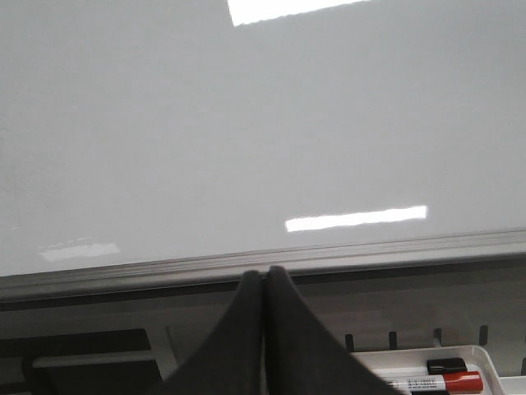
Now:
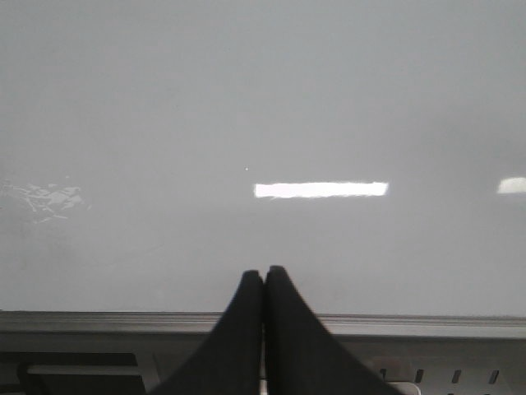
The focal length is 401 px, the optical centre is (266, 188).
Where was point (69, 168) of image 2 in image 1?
[62, 117]
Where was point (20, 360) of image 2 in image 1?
[25, 352]
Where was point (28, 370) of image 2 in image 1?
[33, 364]
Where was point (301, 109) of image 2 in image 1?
[302, 20]
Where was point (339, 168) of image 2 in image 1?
[352, 77]
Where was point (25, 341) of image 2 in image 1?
[21, 315]
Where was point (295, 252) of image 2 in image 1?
[311, 176]
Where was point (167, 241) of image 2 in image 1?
[167, 181]
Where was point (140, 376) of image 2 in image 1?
[154, 361]
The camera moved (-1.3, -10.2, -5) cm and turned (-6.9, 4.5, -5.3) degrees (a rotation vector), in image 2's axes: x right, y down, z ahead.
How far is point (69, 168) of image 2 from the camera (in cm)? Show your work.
In image 1: (62, 117)
Lens distortion: small
Without the rotation = (62, 117) rotated by (6.9, -4.5, 5.3) degrees = (23, 40)
Disparity in y = 40 - 168 = -128 px
Pixels from centre = 40 - 188 = -148 px
Depth = (focal length · move down - pixels from centre · move ahead) / disparity = (401 · (-10.2) - (-148) · (-5)) / (-128) = (-4090.2 - 740) / (-128) = -4830.2 / (-128) = 37.7 cm
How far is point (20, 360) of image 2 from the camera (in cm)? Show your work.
In image 1: (25, 352)
Lens distortion: small
Without the rotation = (25, 352) rotated by (6.9, -4.5, 5.3) degrees = (-22, 281)
Disparity in y = 281 - 360 = -79 px
Pixels from centre = 281 - 188 = 93 px
Depth = (focal length · move down - pixels from centre · move ahead) / disparity = (401 · (-10.2) - 93 · (-5)) / (-79) = (-4090.2 - (-465)) / (-79) = -3625.2 / (-79) = 45.9 cm
